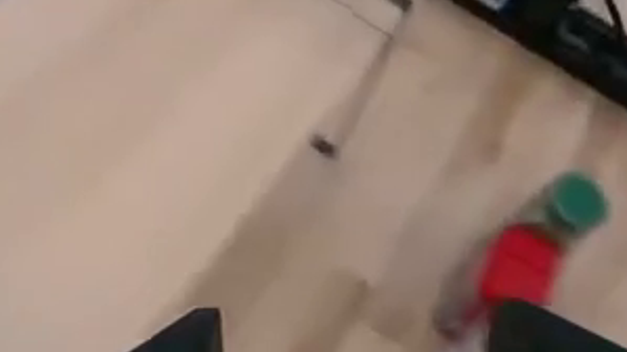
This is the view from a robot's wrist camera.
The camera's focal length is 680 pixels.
[request] Is pixel (533, 296) or pixel (269, 181) the nearer one?
[reply] pixel (269, 181)
[request] If you measured straight from pixel (267, 286) to pixel (336, 294) with a ruler, what would you get in inches? Number only.
[reply] 2.1
[request] From the camera's point of view, which is nearer: pixel (267, 286) or pixel (80, 327)?
[reply] pixel (80, 327)
[request] distance from camera to pixel (571, 99) in inches? Number only.
[reply] 26.7
[request] How far do you reckon pixel (80, 327) is from pixel (571, 99) in inches? Number only.
[reply] 21.1
[request] Camera-to-pixel (97, 242) range in inches? Number only.
[reply] 13.1
[request] Give me the depth of pixel (336, 294). Give it in inches. Number only.
[reply] 20.1
